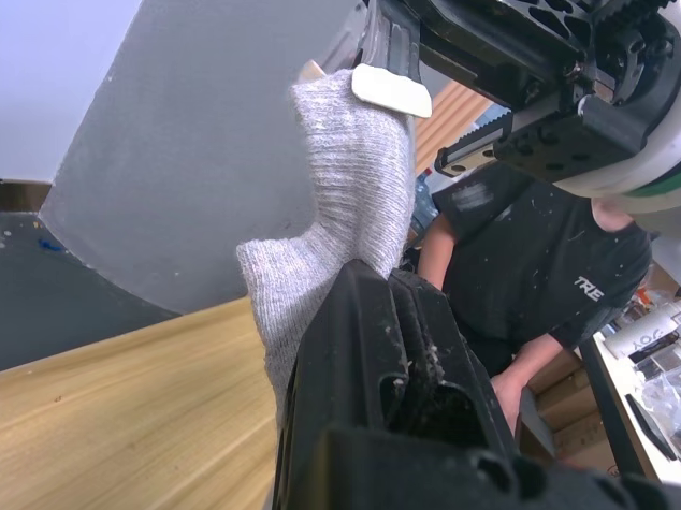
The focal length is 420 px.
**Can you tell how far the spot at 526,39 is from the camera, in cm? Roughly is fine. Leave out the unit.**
12

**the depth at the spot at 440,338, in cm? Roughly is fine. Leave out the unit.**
7

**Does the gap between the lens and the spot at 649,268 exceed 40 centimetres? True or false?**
True.

